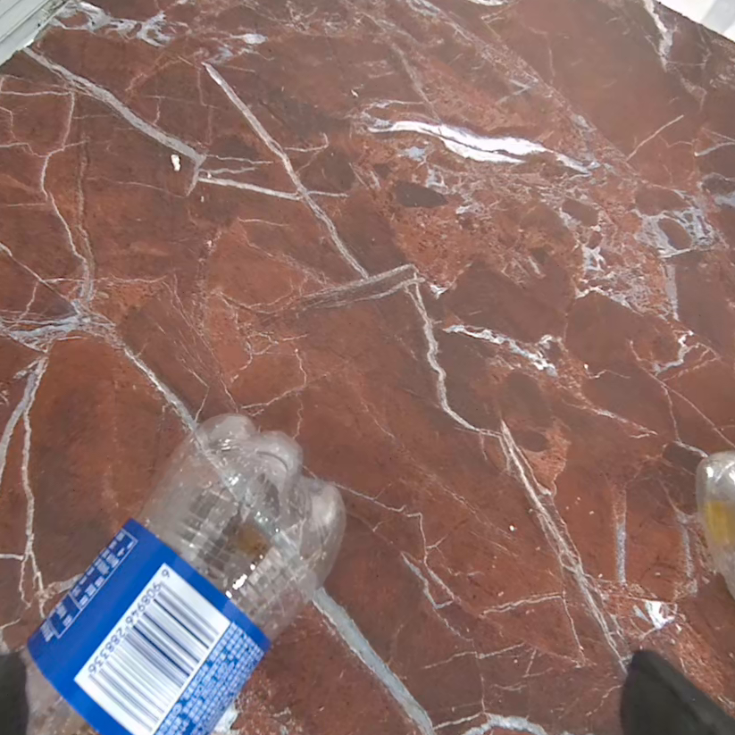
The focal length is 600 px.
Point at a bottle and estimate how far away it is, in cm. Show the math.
Pixel: (209, 572)
Endpoints: (57, 607), (222, 714)
Size in pixels = sqrt((222 - 57)^2 + (714 - 607)^2) = 197 px
Physical size: about 5.4 cm
Depth = focal length * physical size / size in pixels = 600 * 5.4 / 197 = 16.4 cm
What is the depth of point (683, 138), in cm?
35.6
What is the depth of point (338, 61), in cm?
33.3
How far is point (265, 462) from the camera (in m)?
0.18
